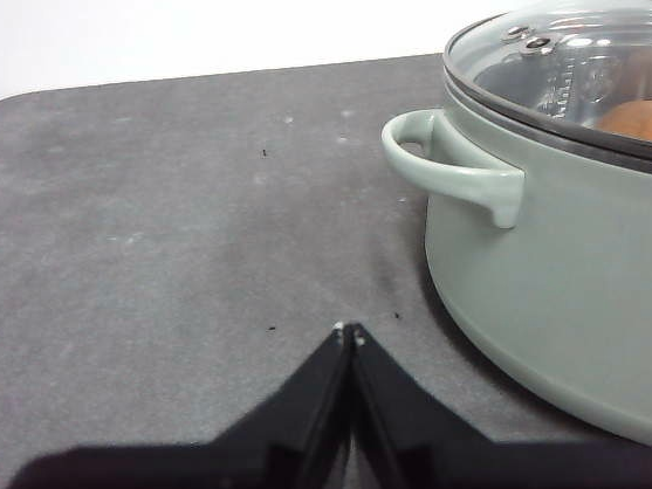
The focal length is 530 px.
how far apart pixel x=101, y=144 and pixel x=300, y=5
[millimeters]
about 326 millimeters
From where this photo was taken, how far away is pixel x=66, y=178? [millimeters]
about 491 millimeters
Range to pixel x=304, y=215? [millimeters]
about 408 millimeters
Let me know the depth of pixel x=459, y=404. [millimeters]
about 255 millimeters
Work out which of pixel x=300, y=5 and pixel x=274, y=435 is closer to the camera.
pixel x=274, y=435
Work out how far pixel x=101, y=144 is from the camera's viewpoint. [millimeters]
about 552 millimeters
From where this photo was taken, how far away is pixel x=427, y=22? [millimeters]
about 736 millimeters
